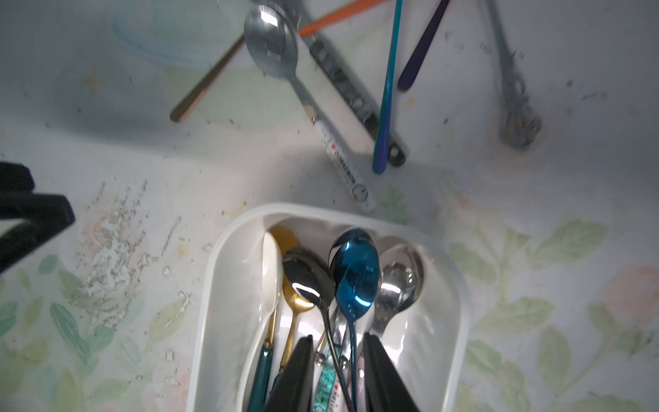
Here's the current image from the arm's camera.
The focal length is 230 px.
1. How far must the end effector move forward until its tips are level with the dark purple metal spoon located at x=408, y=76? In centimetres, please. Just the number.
15.5
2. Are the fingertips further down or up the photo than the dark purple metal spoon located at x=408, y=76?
down
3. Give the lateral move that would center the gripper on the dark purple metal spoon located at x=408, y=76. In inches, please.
right 2.5
